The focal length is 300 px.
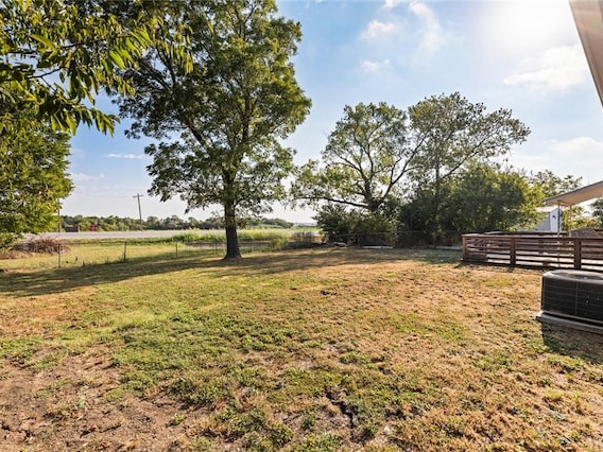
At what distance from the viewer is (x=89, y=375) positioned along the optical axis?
324 centimetres

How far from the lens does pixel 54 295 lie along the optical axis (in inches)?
277

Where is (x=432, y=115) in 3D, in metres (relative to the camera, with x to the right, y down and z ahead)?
(8.56, -7.29, 19.91)

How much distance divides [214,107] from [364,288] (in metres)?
10.1

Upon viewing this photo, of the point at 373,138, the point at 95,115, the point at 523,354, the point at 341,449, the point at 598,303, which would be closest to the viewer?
the point at 95,115

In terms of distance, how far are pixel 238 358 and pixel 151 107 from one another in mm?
12576

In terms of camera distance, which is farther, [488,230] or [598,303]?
[488,230]

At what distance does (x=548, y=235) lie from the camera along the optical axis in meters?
12.5

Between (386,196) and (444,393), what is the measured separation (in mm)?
20194

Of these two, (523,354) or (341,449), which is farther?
(523,354)

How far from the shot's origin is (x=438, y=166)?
2035 centimetres

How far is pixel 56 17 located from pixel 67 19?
0.15 meters

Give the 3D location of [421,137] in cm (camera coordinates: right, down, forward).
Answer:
(818, -606, 2069)

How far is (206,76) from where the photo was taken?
12090 mm

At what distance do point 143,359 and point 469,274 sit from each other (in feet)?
27.4

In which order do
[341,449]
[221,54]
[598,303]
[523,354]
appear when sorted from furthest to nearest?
[221,54] → [598,303] → [523,354] → [341,449]

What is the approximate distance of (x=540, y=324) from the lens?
14.7 feet

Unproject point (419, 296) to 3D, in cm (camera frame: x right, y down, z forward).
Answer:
(241, 144, 619)

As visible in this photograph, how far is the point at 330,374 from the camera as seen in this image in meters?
3.16

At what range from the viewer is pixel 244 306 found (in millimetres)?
5762

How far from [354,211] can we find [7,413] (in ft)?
68.3

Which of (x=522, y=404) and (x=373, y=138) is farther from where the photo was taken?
(x=373, y=138)

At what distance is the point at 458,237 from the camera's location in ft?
60.7
